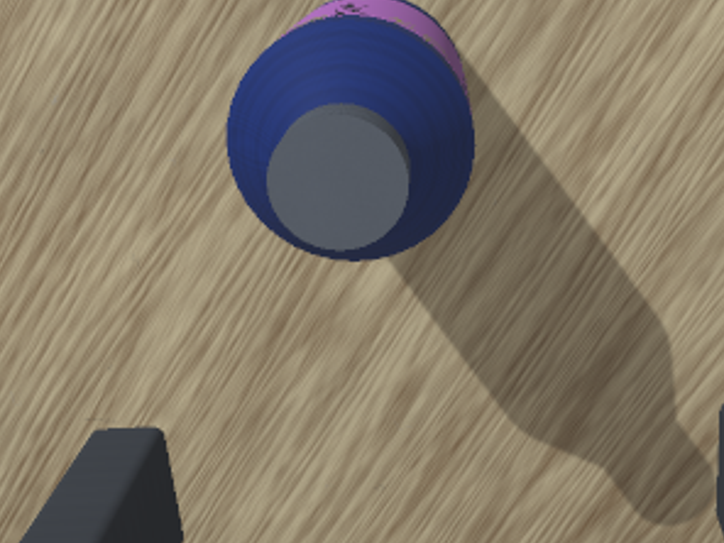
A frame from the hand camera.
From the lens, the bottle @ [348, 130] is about 22.0 cm away.
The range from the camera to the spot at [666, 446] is 37.9 cm.
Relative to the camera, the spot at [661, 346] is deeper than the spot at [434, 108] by 12.1 cm.
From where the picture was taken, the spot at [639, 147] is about 34.3 cm away.
